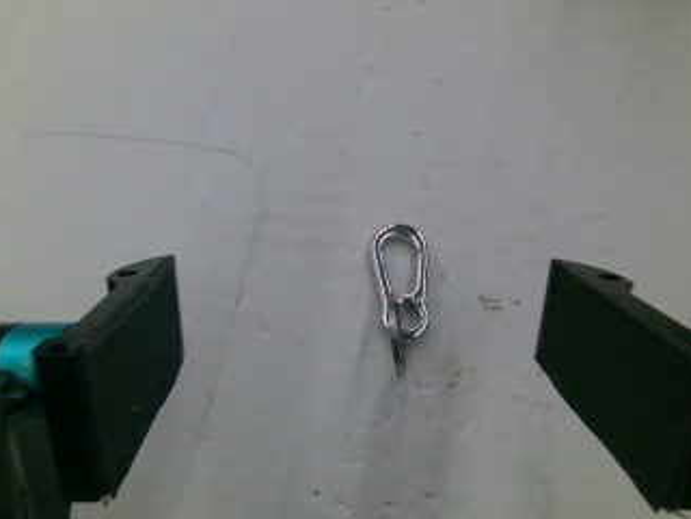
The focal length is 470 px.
**Question:** Tell me how far into the scene the surface at 486,232 sits, measured from the camera. [metres]
**Answer:** I'd say 0.198m.

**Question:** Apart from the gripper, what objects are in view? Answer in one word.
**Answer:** Carabiner

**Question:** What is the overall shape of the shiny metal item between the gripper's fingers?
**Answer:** It is a pear-shaped loop that is wider at one end.

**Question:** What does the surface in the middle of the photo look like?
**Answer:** A scuffed, pale grey-white surface

**Question:** Depth check: which is nearer the camera, the surface at 322,494 or the carabiner at pixel 400,293?
**Answer:** The surface at 322,494 is nearer the lens.

**Question:** Work out how far the surface at 413,260 is from the camera's viewpoint. [metres]
**Answer:** About 0.195m.

**Question:** Give me the range from the camera to the surface at 363,70. [metres]
**Answer:** Looks like 0.234m.

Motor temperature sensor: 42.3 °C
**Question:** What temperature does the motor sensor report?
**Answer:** 42.3 °C

